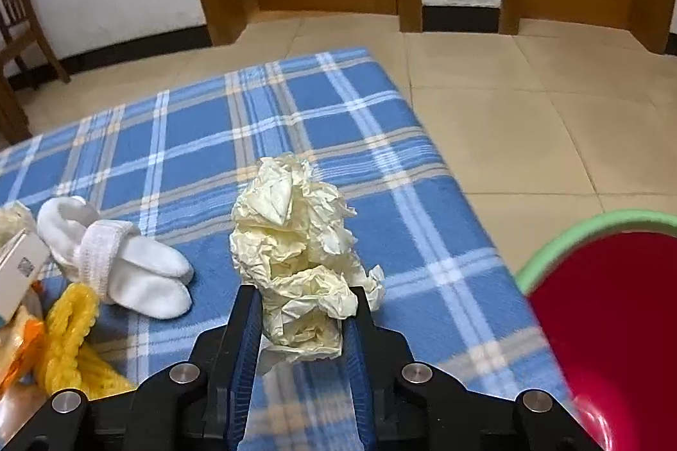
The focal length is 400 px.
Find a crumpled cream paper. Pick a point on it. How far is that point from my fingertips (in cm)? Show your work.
Where the fingertips would meet: pixel (308, 303), depth ≈ 12.9 cm
Crumpled cream paper: pixel (298, 257), depth ≈ 12.4 cm
Forward = object depth - fingertip depth = 12.4 - 12.9 = -0.5 cm
Right of the fingertips ≈ -0.3 cm
Down from the fingertips ≈ -1.7 cm
Distance = √(forward² + right² + down²) = √((-0.5)² + (-0.3)² + (-1.7)²) = 1.8 cm
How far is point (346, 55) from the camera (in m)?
0.34
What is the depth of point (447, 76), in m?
1.31
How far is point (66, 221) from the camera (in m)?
0.17
